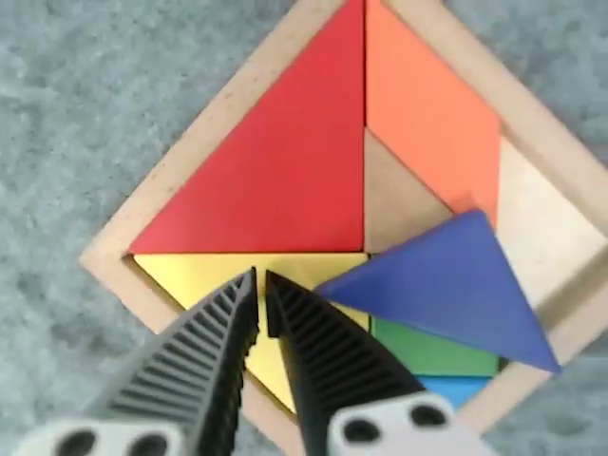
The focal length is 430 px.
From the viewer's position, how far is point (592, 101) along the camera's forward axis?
122 millimetres

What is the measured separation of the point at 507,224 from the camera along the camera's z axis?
0.124 meters

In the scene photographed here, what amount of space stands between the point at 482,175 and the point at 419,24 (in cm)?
4.4

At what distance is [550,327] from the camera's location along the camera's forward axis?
0.399 feet

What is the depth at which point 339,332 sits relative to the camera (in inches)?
3.91

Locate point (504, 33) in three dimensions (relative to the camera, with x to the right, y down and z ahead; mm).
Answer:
(57, -55, 121)

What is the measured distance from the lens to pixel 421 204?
0.394ft

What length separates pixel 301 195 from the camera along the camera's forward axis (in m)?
0.122

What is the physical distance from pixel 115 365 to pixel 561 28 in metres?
0.169

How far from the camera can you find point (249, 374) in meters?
0.132

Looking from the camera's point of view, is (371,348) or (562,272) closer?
(371,348)

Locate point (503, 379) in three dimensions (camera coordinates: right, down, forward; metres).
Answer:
(0.058, 0.043, 0.124)

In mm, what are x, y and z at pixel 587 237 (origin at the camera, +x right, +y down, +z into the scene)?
(81, 2, 122)

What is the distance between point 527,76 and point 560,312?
0.221 ft

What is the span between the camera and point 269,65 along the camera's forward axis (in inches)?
4.68

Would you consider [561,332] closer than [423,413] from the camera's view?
No

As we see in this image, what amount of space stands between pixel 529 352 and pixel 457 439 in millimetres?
56

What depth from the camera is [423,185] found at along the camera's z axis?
119 mm

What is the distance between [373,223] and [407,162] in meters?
0.019

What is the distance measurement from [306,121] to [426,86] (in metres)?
0.033

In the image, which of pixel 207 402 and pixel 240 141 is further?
pixel 240 141
